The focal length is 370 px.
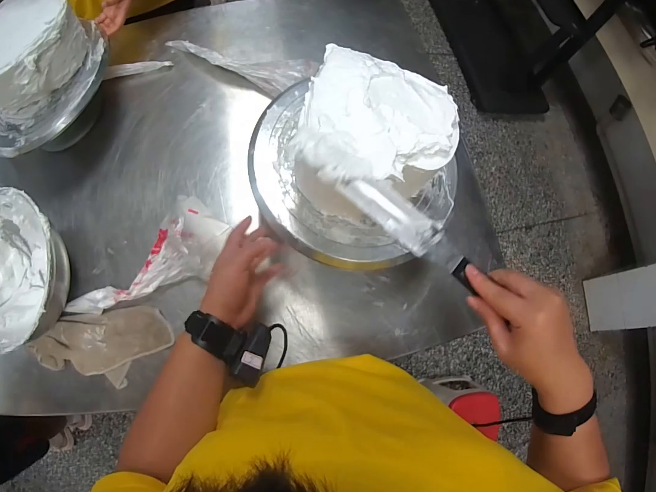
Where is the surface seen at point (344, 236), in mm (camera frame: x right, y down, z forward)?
(21, -12, 464)

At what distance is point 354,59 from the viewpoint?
0.386 meters

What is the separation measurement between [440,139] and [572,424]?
1.058 feet

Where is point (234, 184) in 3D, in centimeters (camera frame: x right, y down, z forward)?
(-15.6, -10.3, 60.4)

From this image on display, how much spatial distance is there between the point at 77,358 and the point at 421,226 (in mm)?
552

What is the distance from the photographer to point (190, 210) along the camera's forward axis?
19.84 inches

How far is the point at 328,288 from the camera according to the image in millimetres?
583

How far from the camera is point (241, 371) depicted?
0.375 metres

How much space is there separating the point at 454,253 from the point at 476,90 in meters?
1.289

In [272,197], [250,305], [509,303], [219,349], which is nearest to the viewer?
[509,303]

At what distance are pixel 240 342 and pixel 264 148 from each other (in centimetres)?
25.1

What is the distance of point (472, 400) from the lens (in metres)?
1.061

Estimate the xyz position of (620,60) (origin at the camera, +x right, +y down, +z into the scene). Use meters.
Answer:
(1.132, -0.695, 0.961)

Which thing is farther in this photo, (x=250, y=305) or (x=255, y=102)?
(x=255, y=102)

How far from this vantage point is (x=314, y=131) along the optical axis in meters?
0.363

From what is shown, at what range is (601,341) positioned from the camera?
1.370 metres

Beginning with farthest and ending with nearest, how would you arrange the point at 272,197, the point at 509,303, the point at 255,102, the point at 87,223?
the point at 255,102
the point at 87,223
the point at 272,197
the point at 509,303

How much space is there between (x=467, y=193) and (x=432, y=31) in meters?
1.435

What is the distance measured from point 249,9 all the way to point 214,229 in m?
0.512

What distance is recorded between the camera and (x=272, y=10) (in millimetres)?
683

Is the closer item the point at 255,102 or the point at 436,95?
the point at 436,95

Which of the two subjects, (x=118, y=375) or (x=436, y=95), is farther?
(x=118, y=375)

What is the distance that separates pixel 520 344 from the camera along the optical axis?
0.853 ft
